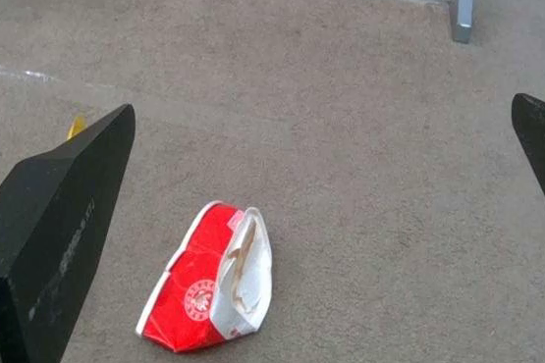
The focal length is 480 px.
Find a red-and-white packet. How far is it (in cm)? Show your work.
Pixel: (210, 298)
Endpoints: (171, 258), (267, 306)
Apparent span = √((267 - 171)² + (306 - 258)²) = 107 px
Real span ≈ 11.0 cm
Distance = focal length · real span / apparent span = 480 · 11.0 / 107 = 49.3 cm
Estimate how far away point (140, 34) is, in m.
0.849
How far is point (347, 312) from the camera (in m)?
0.516
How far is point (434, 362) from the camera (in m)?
0.488
